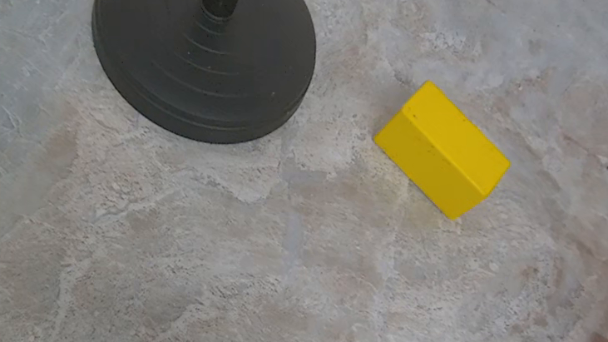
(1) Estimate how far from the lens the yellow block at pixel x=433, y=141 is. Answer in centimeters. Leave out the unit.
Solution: 26.3
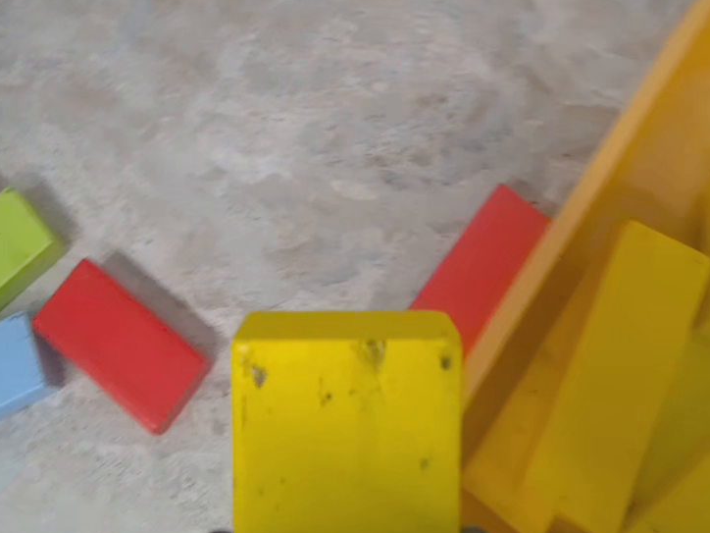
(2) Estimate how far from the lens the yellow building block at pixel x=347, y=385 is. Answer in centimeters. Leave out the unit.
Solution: 8.1
